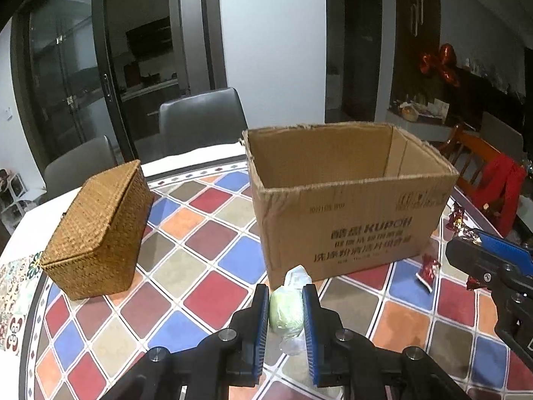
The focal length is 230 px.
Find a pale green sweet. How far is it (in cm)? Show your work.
Position in the image: (286, 319)
Edge pixels: (286, 287), (286, 336)
Apparent span = 336 - 287 = 49 px
Real span ≈ 2.6 cm
Depth = focal length · real span / apparent span = 230 · 2.6 / 49 = 12.2 cm
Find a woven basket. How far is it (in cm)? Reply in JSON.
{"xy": [89, 258], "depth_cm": 22.4}
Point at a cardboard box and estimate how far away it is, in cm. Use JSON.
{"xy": [345, 198], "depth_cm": 19.8}
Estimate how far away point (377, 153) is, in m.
0.337
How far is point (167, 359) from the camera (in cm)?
6.3
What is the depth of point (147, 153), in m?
2.414
